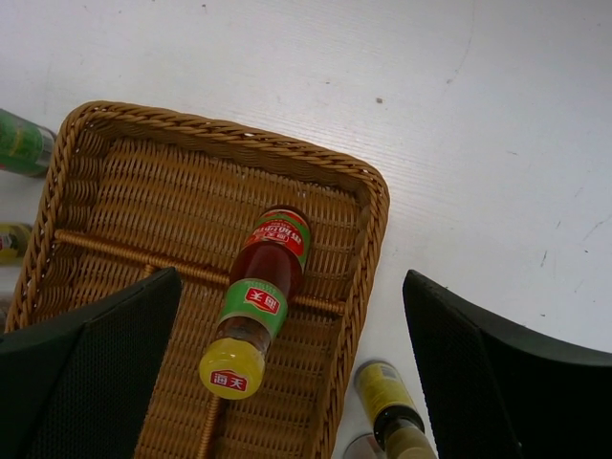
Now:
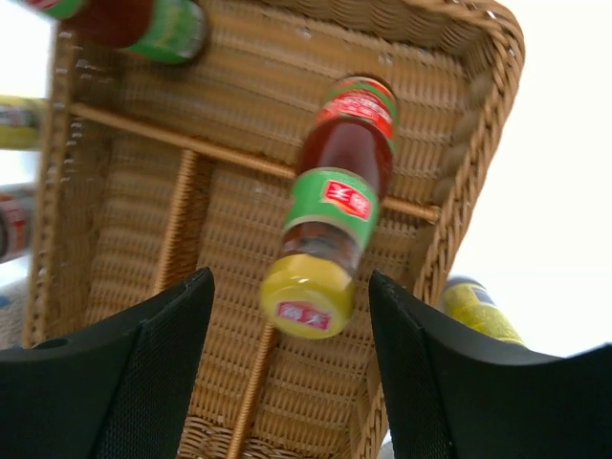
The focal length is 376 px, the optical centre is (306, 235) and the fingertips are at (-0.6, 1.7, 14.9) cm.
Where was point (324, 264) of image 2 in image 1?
[243, 344]
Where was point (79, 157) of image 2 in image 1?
[53, 272]
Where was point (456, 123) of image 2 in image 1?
[355, 238]
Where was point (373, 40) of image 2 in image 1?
[292, 181]
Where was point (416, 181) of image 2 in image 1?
[330, 282]
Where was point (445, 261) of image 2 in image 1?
[351, 345]
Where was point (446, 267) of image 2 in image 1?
[352, 349]
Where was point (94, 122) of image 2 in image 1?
[70, 244]
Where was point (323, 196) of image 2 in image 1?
[246, 298]
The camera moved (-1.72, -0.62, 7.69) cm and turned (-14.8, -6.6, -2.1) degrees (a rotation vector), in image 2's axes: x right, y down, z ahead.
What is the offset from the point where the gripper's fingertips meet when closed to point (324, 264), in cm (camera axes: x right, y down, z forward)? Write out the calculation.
In image 1: (243, 344)
Lens distortion: small
With the camera's turn undone = (243, 344) rotated by (14.8, 6.6, 2.1) degrees = (287, 242)
Parallax in x = 287 - 324 = -37 px
Pixels from centre = 287 - 306 = -19 px
Depth = (focal length * move right - pixels from centre * move ahead) / parallax = (376 * (-1.72) - (-19) * 7.69) / (-37) = (-646.72 - (-146.11)) / (-37) = -500.61 / (-37) = 13.5 cm
Right of the camera = (x - centre x) * depth / focal length = (324 - 306) * 13.5 / 376 = 0.6 cm
Down from the camera = (y - centre y) * depth / focal length = (264 - 235) * 13.5 / 376 = 1.0 cm
From the fingertips = (right, down, depth) - fingertips = (0.6, 1.0, 13.5) - (-0.6, 1.7, 14.9) = (1.2, -0.7, -1.4) cm
Between the fingers? maybe
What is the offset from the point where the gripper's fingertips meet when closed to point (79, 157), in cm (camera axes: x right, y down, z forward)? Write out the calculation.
In image 1: (53, 272)
Lens distortion: small
With the camera's turn undone = (53, 272) rotated by (14.8, 6.6, 2.1) degrees = (110, 167)
Parallax in x = 110 - 79 = 31 px
Pixels from centre = 110 - 306 = -196 px
Depth = (focal length * move right - pixels from centre * move ahead) / parallax = (376 * (-1.72) - (-196) * 7.69) / 31 = (-646.72 - (-1507.24)) / 31 = 860.52 / 31 = 27.8 cm
Right of the camera ≈ -17.0 cm
Down from the camera ≈ -5.8 cm
From the fingertips = (right, down, depth) - fingertips = (-17.0, -5.8, 27.8) - (-0.6, 1.7, 14.9) = (-16.4, -7.5, 12.9) cm
Between the fingers? no
